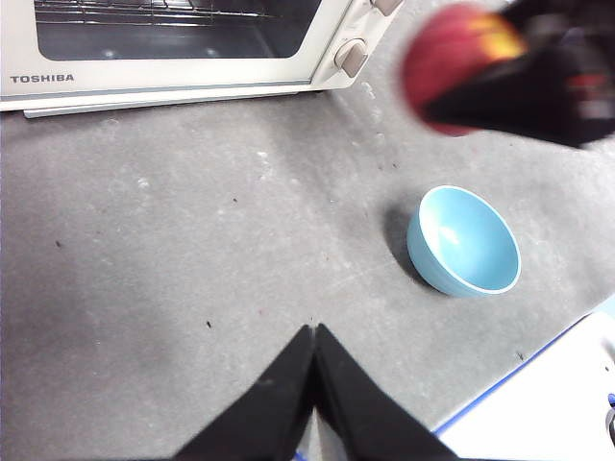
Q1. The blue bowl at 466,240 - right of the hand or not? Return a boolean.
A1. true

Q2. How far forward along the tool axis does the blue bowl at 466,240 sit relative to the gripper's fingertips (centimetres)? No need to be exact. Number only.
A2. 35

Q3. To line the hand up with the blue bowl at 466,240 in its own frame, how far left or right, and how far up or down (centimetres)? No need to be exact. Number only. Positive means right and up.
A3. (17, -11)

